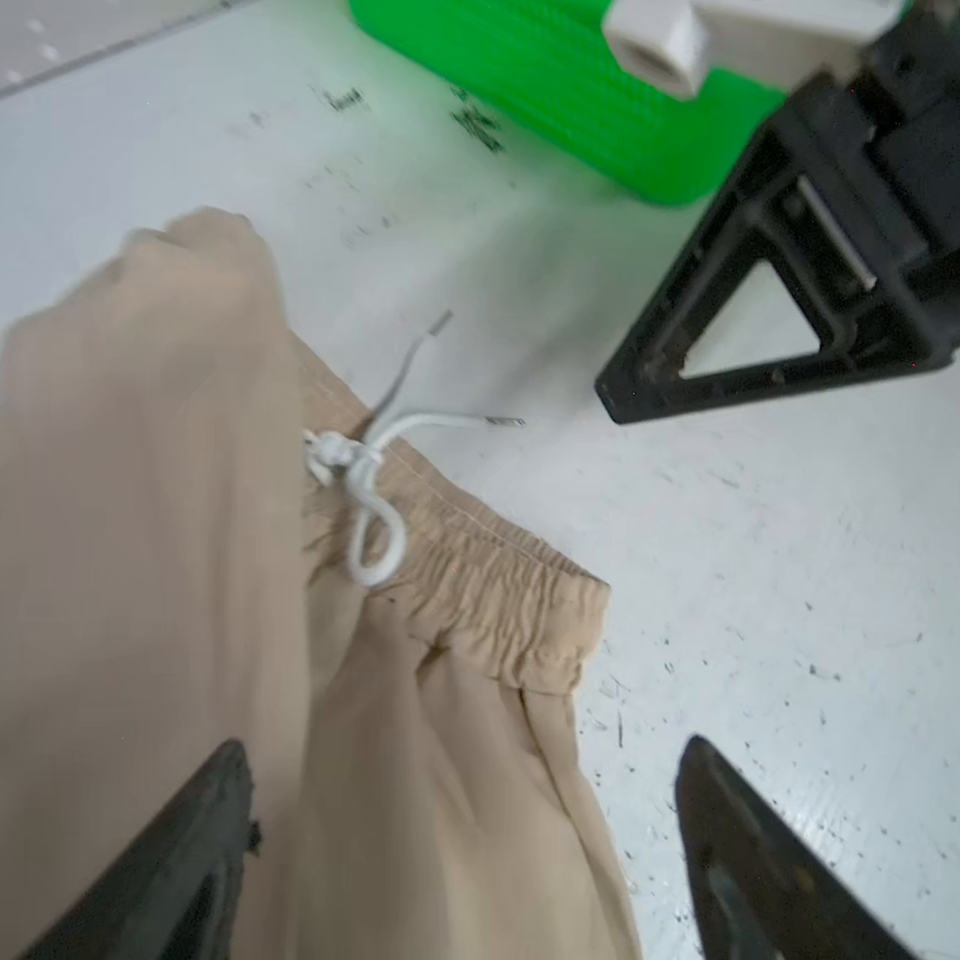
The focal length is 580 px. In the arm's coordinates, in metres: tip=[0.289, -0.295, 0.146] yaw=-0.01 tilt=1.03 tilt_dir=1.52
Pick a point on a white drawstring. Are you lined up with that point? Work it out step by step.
White drawstring: at (334, 454)
Where the gripper would land if it went straight down: (433, 796)
Offset right in the picture ~ -0.043 m
Offset up in the picture ~ 0.117 m
Picture right, in the arm's axes = (cos(yaw), sin(yaw)) = (cos(-0.01), sin(-0.01)) = (1.000, -0.010)
Picture up, in the arm's axes = (-sin(yaw), cos(yaw)) = (0.010, 1.000)
Move = offset right * picture right + offset up * picture up = -0.043 * (1.000, -0.010) + 0.117 * (0.010, 1.000) = (-0.042, 0.117) m
Goal = tip + move = (0.289, -0.295) + (-0.042, 0.117) = (0.247, -0.178) m
Distance to move = sqrt((-0.042)**2 + 0.117**2) = 0.124 m
Lined up (within 0.02 m)? 0.124 >= 0.02, so no
